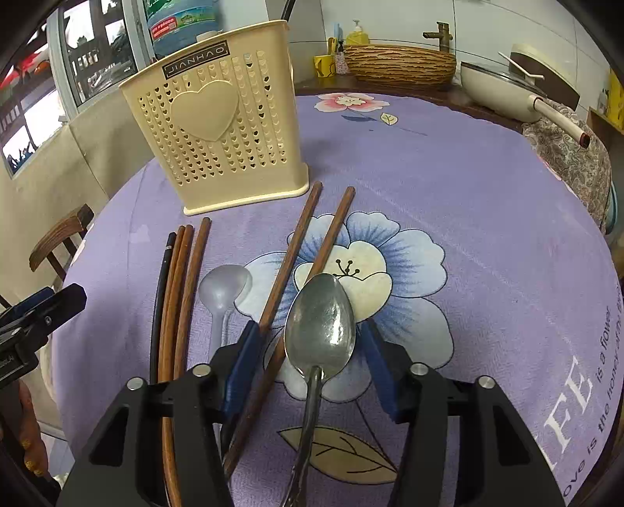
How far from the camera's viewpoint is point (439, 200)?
18.5cm

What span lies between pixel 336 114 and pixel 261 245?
0.315m

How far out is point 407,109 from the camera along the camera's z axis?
1.195ft

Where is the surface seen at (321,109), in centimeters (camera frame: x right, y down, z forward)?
(1.9, -29.5, 39.1)

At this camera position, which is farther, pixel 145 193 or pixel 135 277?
pixel 145 193

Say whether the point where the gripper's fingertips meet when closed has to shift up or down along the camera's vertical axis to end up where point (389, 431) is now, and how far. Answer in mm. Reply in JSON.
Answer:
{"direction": "down", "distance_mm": 44}

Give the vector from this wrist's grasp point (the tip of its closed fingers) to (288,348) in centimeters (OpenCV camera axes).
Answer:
(-1.3, 0.8, -1.2)

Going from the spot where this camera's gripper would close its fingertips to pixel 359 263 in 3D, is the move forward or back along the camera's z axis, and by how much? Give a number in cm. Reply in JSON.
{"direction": "forward", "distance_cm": 2.7}

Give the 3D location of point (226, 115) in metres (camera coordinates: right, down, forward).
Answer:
(-0.064, -0.110, 0.146)

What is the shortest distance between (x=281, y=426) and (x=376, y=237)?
13.7cm

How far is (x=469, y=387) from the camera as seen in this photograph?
0.066m

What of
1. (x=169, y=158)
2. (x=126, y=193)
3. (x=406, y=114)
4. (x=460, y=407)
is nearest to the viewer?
(x=460, y=407)

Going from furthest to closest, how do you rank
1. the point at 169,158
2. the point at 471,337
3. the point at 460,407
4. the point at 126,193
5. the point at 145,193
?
the point at 126,193, the point at 145,193, the point at 169,158, the point at 471,337, the point at 460,407

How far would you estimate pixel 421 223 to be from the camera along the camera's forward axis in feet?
0.562

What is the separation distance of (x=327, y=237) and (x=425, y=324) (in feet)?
0.297

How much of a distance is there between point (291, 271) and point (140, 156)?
1027 mm

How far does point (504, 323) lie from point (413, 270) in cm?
7.1

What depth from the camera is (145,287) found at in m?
0.168

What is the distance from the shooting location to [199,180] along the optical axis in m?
0.193

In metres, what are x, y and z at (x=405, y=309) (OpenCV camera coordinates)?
(0.054, 0.027, 0.130)

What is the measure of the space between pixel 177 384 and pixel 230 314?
80 millimetres

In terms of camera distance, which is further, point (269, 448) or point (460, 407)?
point (269, 448)

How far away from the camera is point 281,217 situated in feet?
0.645

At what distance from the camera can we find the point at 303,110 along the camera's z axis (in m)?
0.390

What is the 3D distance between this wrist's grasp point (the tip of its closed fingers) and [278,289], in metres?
0.035

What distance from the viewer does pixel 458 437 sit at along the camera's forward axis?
0.076 m

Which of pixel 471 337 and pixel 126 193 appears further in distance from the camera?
pixel 126 193
